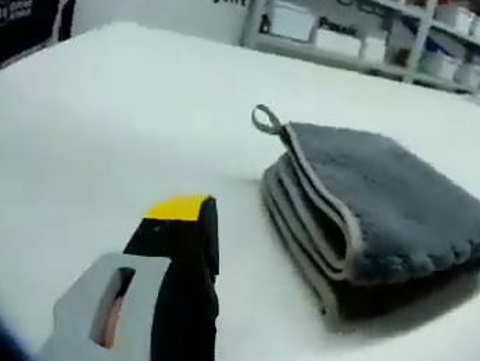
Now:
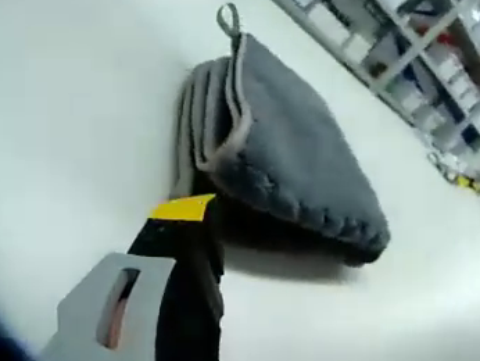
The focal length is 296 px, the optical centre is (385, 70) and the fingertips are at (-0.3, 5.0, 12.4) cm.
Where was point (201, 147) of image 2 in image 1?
[324, 258]
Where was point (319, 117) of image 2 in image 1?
[394, 157]
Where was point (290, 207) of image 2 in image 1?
[425, 264]
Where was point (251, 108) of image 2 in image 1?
[344, 202]
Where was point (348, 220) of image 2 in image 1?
[472, 241]
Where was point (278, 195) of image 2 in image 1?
[412, 263]
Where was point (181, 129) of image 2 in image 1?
[289, 245]
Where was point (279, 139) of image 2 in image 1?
[386, 213]
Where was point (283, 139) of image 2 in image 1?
[388, 210]
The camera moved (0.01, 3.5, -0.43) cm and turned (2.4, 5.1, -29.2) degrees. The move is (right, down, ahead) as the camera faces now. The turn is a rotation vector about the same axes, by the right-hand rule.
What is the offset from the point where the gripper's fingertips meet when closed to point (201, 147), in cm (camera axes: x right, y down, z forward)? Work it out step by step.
Match in image 1: (324, 258)
Lens distortion: too large to triangulate
Estimated depth: about 14.8 cm
Right of the camera: about -11.0 cm
Down from the camera: about 4.7 cm
From the fingertips = (right, down, depth) - fingertips = (-11.0, 4.7, 14.8) - (-0.3, 5.0, 12.4) = (-10.7, -0.3, 2.4) cm
Would the fingertips close on that exact spot? no
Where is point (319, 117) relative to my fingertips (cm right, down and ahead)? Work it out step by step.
Match in image 1: (394, 157)
Lens distortion: small
Corrected for the turn = (394, 157) rotated by (-2.4, -5.1, 29.2) degrees = (321, 157)
Parallax in y = 157 - 117 = 40 px
Pixels from centre = 157 - 70 = 87 px
Depth = (focal length * move down - pixels from centre * move ahead) / parallax = (296 * 3.5 - 87 * (-0.43)) / 40 = (1036 - (-37.41)) / 40 = 1073.41 / 40 = 26.8 cm
Right of the camera: about -6.2 cm
Down from the camera: about 4.4 cm
From the fingertips = (right, down, depth) - fingertips = (-6.2, 4.4, 26.8) - (-0.3, 5.0, 12.4) = (-5.9, -0.6, 14.4) cm
Would the fingertips close on that exact spot? no
